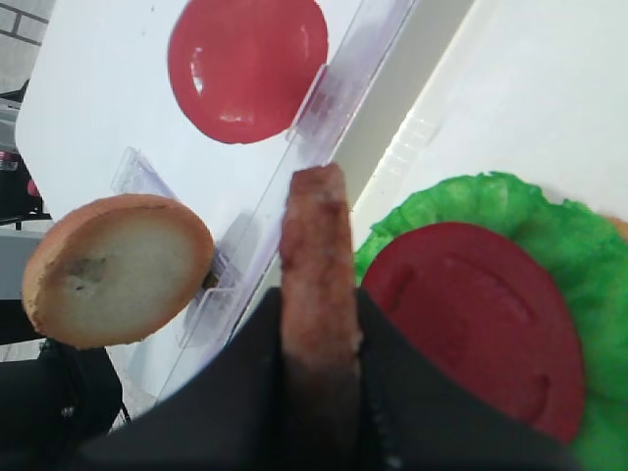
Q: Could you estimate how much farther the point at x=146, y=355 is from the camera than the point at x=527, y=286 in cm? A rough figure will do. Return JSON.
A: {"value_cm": 20}
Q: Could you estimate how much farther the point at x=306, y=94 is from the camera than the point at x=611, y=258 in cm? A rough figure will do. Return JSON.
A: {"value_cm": 10}
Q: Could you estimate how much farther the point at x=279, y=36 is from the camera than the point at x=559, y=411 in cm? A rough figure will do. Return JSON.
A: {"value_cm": 9}
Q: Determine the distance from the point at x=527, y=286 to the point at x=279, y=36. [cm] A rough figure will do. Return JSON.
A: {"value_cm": 16}
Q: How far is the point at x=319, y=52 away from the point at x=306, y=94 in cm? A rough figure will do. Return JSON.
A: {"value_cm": 2}
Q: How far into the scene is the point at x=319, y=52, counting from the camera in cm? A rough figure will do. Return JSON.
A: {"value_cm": 24}
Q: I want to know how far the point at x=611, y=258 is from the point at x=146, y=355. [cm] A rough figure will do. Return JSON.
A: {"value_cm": 31}
